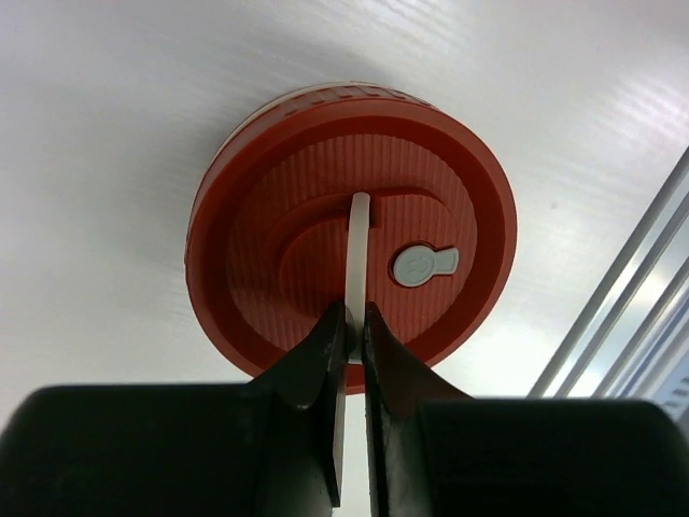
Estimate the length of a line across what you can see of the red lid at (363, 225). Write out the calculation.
Real size ≈ 10.7 cm
Opposite edges: (188, 235), (515, 217)
Size in pixels = √((515 - 188)² + (235 - 217)²) = 327 px
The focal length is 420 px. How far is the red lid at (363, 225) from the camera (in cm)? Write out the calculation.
Depth = focal length × real size / size in pixels = 420 × 10.7 / 327 = 13.7 cm
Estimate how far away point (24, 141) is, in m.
0.162
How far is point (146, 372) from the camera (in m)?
0.216
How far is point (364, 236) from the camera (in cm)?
12.6
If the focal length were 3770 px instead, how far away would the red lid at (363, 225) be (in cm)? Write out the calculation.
Depth = focal length × real size / size in pixels = 3770 × 10.7 / 327 = 123.4 cm
